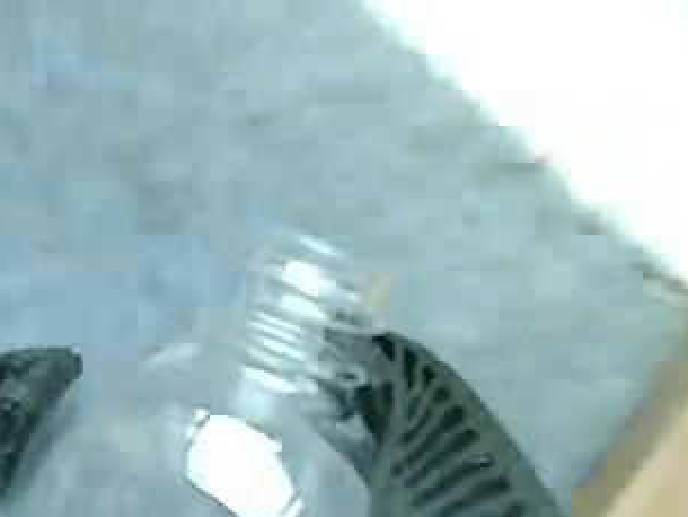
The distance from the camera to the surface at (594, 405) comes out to 11in.
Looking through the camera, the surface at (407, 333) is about 11in away.
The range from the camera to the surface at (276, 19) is 11in.
